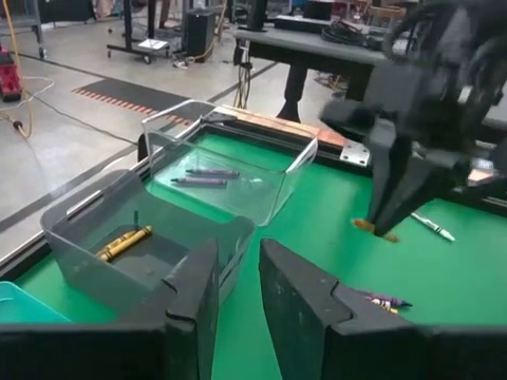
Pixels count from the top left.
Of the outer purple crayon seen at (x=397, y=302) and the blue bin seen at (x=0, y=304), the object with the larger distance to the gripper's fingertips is the outer purple crayon.
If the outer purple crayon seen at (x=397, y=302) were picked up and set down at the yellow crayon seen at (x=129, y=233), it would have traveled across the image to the left.
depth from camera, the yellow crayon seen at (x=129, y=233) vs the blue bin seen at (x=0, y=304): farther
